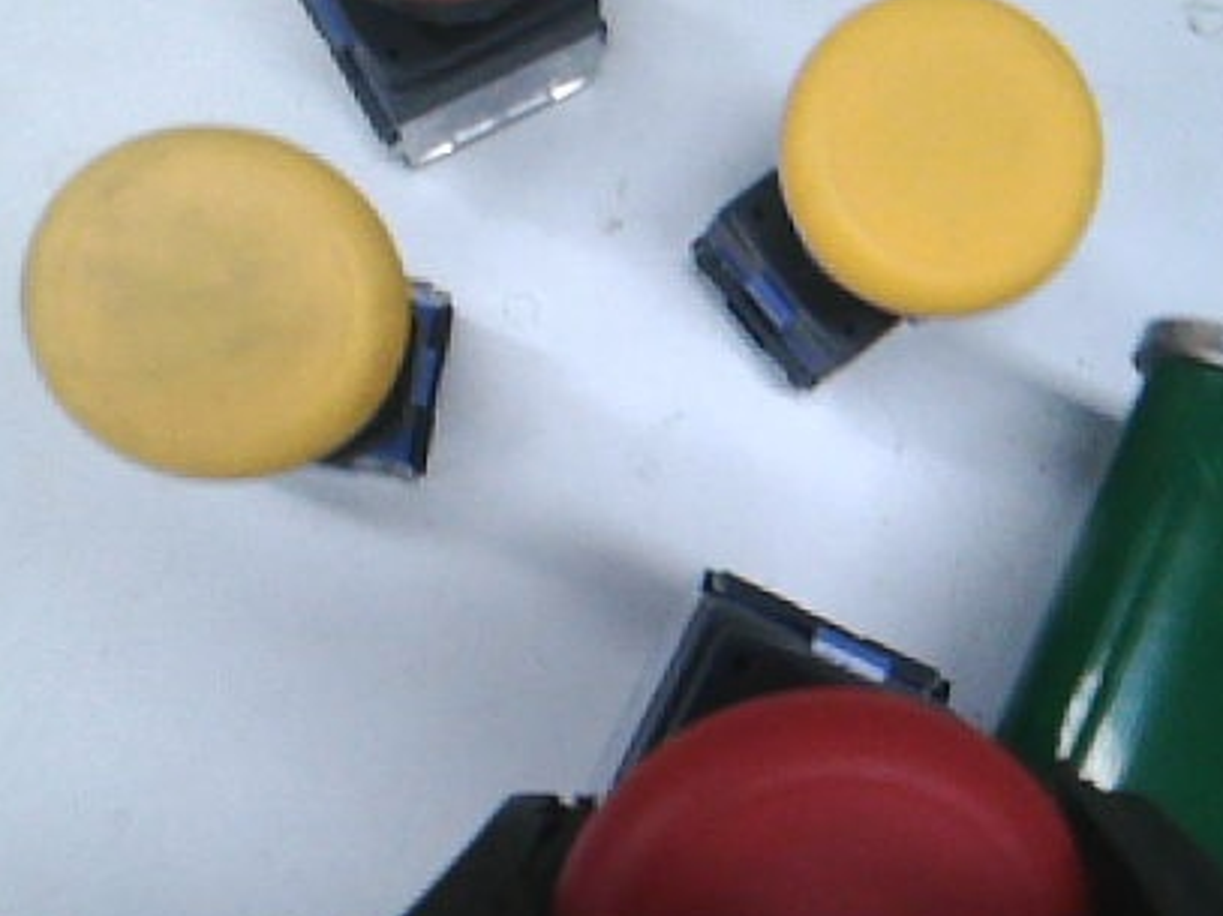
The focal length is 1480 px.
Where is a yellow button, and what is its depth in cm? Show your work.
Position in the image: (214, 283)
Edges: (217, 130), (217, 476)
Size in the image = 476 - 130 = 346 px
True size ≈ 3.6 cm
Distance from the camera = focal length · true size / size in the image = 1480 · 3.6 / 346 = 15.4 cm
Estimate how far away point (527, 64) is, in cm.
21.4
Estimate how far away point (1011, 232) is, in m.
0.175
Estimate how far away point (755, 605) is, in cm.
15.9
